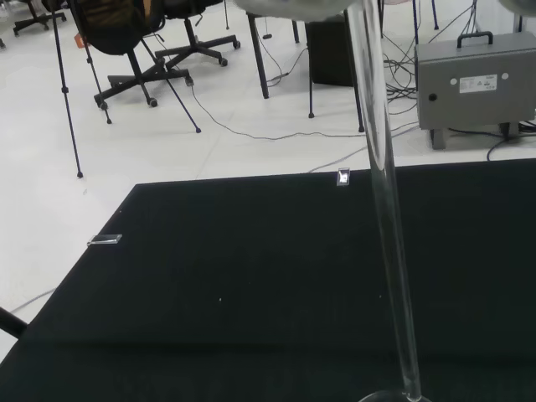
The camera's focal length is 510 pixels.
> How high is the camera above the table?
roughly 39.1 cm
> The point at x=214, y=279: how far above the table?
roughly 0.0 cm
